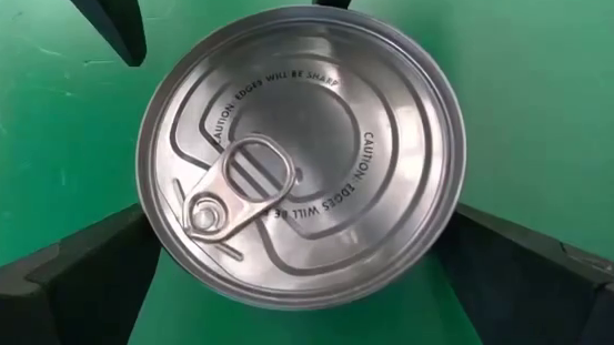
Prompt: How far would the fingers have to move in a straight line to touch the silver-lidded tin near x=308, y=82? Answer in centimeters. Number only.
Response: 4.2

